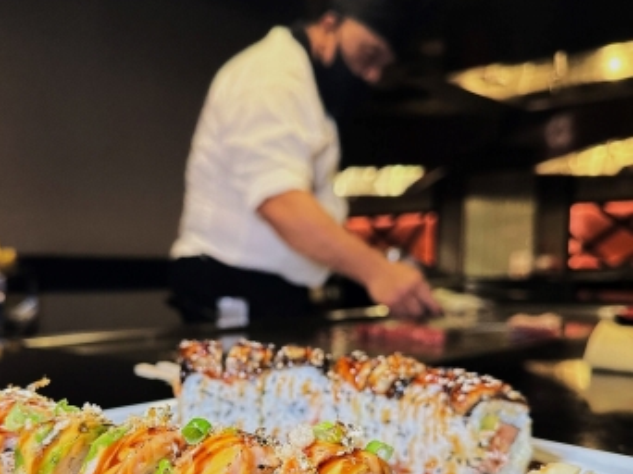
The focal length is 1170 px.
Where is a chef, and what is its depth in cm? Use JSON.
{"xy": [297, 145], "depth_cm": 217.3}
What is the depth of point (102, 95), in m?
2.89
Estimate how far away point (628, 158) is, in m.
3.15
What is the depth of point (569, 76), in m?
3.21
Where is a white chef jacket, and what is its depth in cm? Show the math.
Location: (260, 160)
Edges: (241, 267), (282, 26)
Apparent size = sqrt((282 - 241)**2 + (267 - 26)**2) = 244 px
Actual size ~ 46.6 cm
Depth = focal length * actual size / apparent size = 1170 * 46.6 / 244 = 223.5 cm
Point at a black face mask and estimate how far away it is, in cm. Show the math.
Location: (334, 82)
Edges: (297, 24), (352, 113)
Apparent size = sqrt((352 - 297)**2 + (113 - 24)**2) = 105 px
Actual size ~ 21.5 cm
Depth = focal length * actual size / apparent size = 1170 * 21.5 / 105 = 239.6 cm
